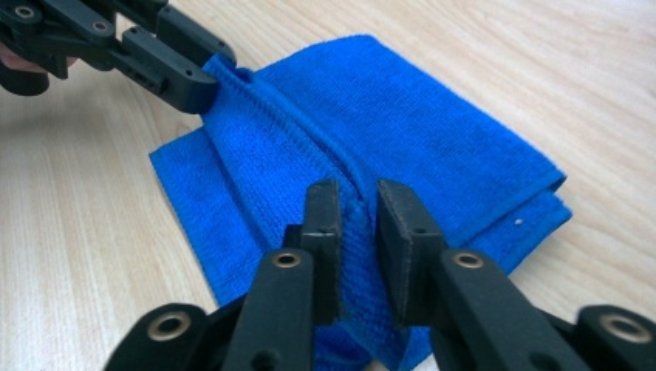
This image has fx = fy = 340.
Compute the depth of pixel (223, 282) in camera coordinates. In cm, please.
13.0 cm
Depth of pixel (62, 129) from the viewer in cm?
21.8 cm
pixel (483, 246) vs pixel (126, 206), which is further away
Pixel (126, 206)
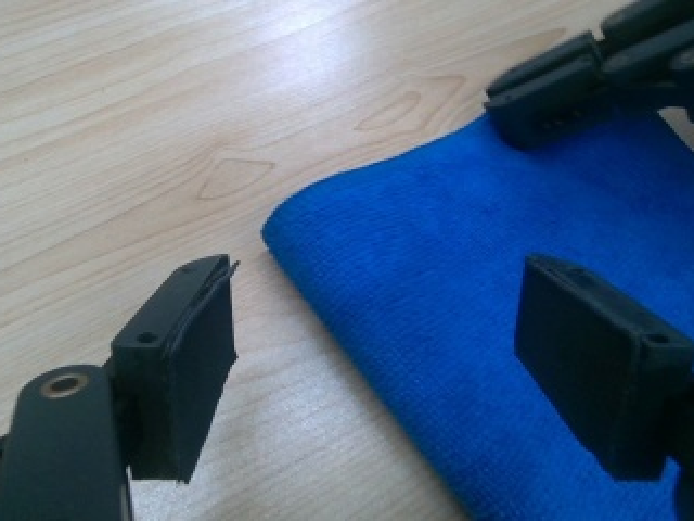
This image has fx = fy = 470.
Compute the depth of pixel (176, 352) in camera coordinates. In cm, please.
6.7 cm
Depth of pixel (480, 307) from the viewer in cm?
14.6 cm
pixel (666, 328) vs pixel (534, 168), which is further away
Pixel (534, 168)
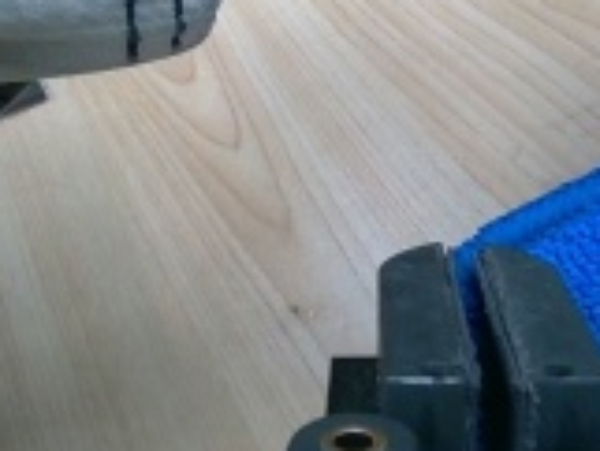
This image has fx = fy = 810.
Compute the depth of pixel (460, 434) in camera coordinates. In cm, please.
7.5 cm
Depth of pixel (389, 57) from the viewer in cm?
27.8 cm
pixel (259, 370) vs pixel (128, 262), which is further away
Pixel (128, 262)
